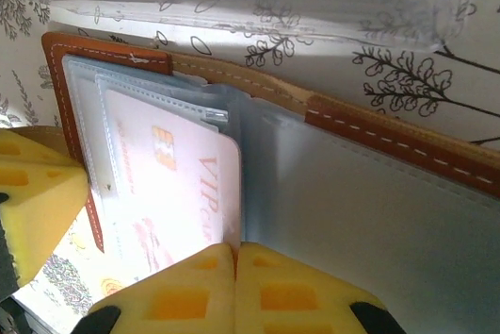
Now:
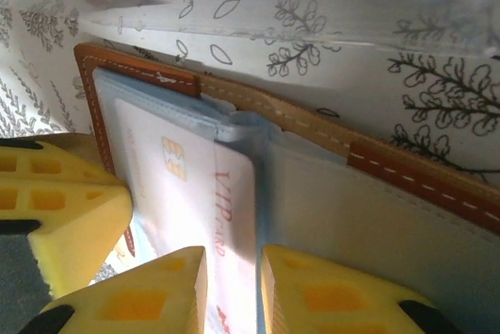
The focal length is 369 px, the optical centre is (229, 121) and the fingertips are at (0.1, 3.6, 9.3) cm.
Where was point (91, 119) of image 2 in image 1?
[58, 109]
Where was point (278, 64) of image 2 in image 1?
[255, 55]
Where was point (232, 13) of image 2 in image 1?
[212, 8]
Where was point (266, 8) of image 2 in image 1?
[244, 5]
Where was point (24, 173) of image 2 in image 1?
out of view
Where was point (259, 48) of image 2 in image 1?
[238, 41]
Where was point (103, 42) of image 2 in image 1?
[75, 31]
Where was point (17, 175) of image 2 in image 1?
out of view
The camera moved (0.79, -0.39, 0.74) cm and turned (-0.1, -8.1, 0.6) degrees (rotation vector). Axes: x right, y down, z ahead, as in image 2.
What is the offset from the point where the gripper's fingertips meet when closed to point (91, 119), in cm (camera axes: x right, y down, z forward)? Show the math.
In image 1: (58, 109)
Lens distortion: small
With the camera's turn undone = (58, 109) rotated by (0.1, 8.1, -0.6) degrees = (118, 110)
Disparity in x = 118 - 91 = 27 px
Pixels from centre = 118 - 229 = -111 px
Depth = (focal length * move right - pixels from centre * move ahead) / disparity = (369 * 0.79 - (-111) * 0.74) / 27 = (291.51 - (-82.14)) / 27 = 373.65 / 27 = 13.8 cm
Right of the camera = (x - centre x) * depth / focal length = (91 - 229) * 13.8 / 369 = -5.2 cm
Down from the camera = (y - centre y) * depth / focal length = (119 - 121) * 13.8 / 369 = -0.1 cm
From the fingertips = (right, down, depth) - fingertips = (-5.2, -0.1, 13.8) - (0.1, 3.6, 9.3) = (-5.3, -3.7, 4.5) cm
If I closed now, would that point be between the fingertips? no
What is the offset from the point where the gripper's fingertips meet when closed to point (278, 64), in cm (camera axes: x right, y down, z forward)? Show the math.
In image 1: (255, 55)
Lens distortion: small
With the camera's turn undone = (255, 55) rotated by (0.1, 8.1, -0.6) degrees = (308, 52)
Disparity in x = 308 - 278 = 30 px
Pixels from centre = 308 - 229 = 79 px
Depth = (focal length * move right - pixels from centre * move ahead) / disparity = (369 * 0.79 - 79 * 0.74) / 30 = (291.51 - 58.46) / 30 = 233.05 / 30 = 7.8 cm
Right of the camera = (x - centre x) * depth / focal length = (278 - 229) * 7.8 / 369 = 1.0 cm
Down from the camera = (y - centre y) * depth / focal length = (64 - 121) * 7.8 / 369 = -1.2 cm
From the fingertips = (right, down, depth) - fingertips = (1.0, -1.2, 7.8) - (0.1, 3.6, 9.3) = (0.9, -4.8, -1.5) cm
If I closed now, would that point be between the fingertips? no
